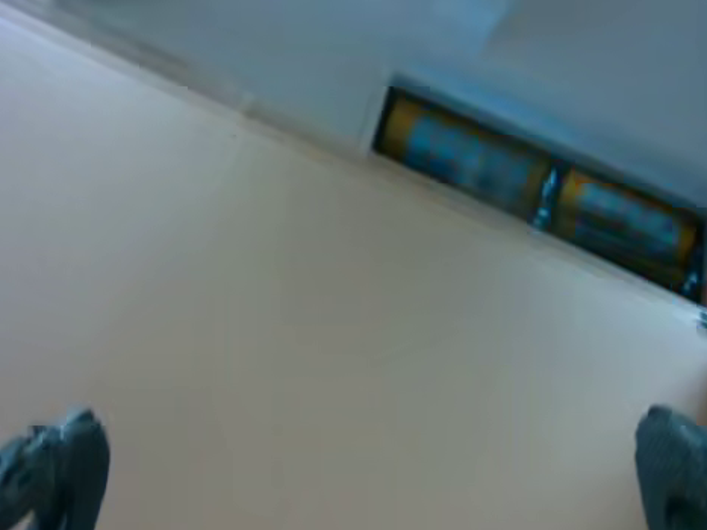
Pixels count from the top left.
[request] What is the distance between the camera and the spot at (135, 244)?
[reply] The camera is 25.7 inches from the spot at (135, 244).
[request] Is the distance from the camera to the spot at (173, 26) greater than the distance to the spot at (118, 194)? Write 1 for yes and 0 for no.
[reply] 1
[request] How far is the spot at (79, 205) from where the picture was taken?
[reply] Somewhere near 25.3 inches.
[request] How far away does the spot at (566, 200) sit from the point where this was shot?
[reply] Maybe 70.4 inches.
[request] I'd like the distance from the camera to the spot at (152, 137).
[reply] Around 26.9 inches.
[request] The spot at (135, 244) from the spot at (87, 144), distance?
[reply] Just about 5.7 inches.
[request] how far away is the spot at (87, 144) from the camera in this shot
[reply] It's roughly 25.9 inches from the lens.
